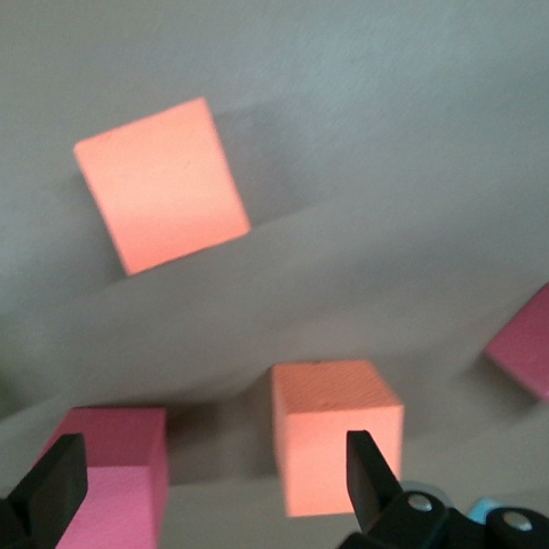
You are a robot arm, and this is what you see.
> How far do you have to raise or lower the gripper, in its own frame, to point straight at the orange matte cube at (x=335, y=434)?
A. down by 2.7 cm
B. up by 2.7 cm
A
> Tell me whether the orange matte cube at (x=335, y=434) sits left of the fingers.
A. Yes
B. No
B
